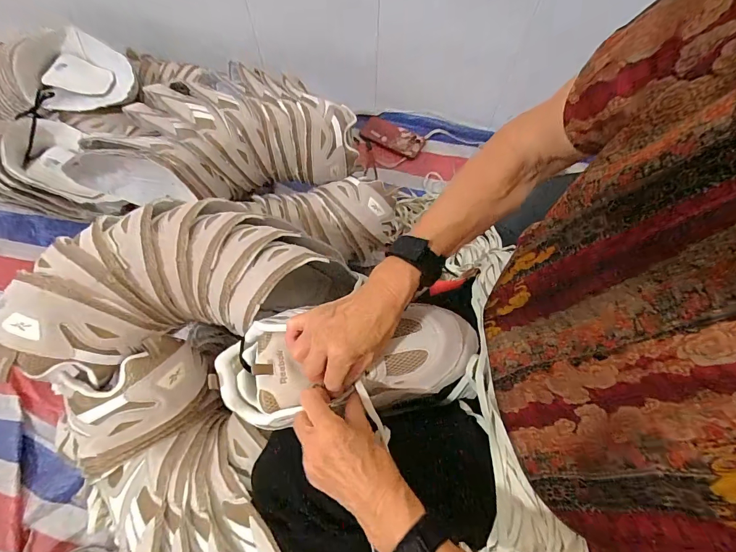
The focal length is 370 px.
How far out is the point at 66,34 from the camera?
0.725m

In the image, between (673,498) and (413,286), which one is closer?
(673,498)

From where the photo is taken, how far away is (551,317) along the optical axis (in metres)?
0.304

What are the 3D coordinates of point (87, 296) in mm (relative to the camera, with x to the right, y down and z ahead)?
(-287, 21, 377)

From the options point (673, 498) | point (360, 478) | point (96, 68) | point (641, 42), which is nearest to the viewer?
point (673, 498)

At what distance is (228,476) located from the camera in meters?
0.423

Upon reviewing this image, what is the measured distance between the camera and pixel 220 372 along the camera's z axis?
1.336ft

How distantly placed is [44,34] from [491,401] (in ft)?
3.409

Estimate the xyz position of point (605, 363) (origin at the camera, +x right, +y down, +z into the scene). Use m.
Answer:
(0.148, 0.055, 0.230)

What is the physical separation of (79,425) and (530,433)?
451 millimetres

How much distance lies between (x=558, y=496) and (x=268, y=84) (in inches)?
27.34

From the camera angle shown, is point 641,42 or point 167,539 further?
point 167,539

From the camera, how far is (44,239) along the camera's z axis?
0.836 m

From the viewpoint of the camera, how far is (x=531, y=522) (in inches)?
13.06

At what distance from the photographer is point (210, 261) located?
1.397 ft

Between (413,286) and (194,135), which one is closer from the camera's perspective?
(413,286)

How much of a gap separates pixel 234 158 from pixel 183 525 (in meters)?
0.515

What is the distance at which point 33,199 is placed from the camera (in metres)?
0.699

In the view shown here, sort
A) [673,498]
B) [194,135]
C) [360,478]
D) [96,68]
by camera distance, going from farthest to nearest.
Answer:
[96,68], [194,135], [360,478], [673,498]

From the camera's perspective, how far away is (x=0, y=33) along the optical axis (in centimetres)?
106.4

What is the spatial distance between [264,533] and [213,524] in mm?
59

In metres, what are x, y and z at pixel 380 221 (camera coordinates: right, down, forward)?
(0.022, -0.099, 0.676)

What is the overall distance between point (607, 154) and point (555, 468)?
0.239m
